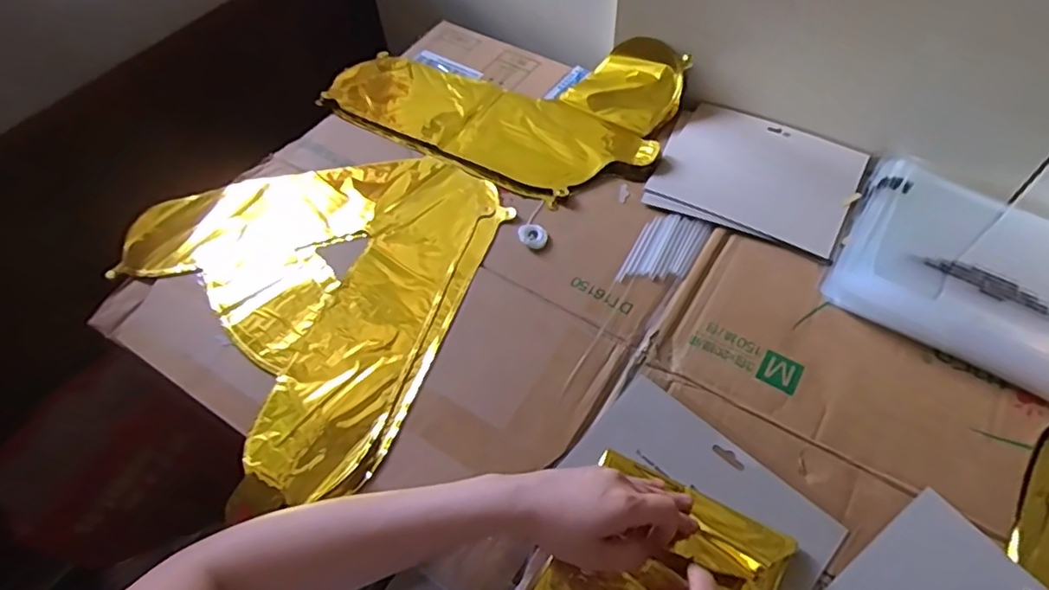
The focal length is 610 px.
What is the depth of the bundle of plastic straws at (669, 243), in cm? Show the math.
Opposite edges: (615, 280), (711, 225)
True size ≈ 11.1 cm
Apparent size = √((711 - 615)² + (280 - 225)²) = 111 px
Distance from the camera = focal length · true size / apparent size = 610 · 11.1 / 111 = 61.0 cm
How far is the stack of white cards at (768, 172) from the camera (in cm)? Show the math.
Opposite edges: (662, 149), (848, 207)
True size ≈ 20.8 cm
Apparent size = √((848 - 662)² + (207 - 149)²) = 195 px
Distance from the camera = focal length · true size / apparent size = 610 · 20.8 / 195 = 65.1 cm
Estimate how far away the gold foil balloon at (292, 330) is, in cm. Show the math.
Opposite edges: (110, 276), (476, 177)
True size ≈ 37.4 cm
Apparent size = √((476 - 110)² + (276 - 177)²) = 379 px
Distance from the camera = focal length · true size / apparent size = 610 · 37.4 / 379 = 60.2 cm
